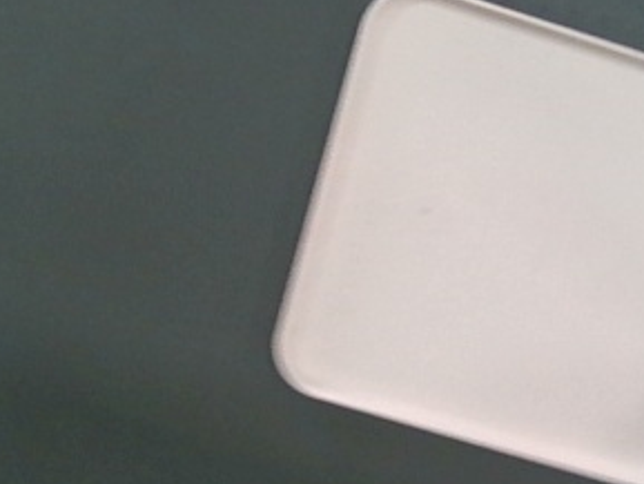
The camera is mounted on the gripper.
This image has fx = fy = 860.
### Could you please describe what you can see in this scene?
A pale, pinkish-white tray-like object with a raised rim lies on a plain dark grey-green surface. It sits at a slight angle and runs out of view on the right, and nothing is resting on it.

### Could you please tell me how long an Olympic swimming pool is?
50 metres

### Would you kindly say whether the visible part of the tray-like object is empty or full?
It looks empty.

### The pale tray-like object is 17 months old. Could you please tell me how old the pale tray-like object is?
17 months

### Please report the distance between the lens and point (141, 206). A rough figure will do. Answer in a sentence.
It's 550 millimeters away.

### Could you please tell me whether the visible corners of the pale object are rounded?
Yes, its visible corners are rounded.

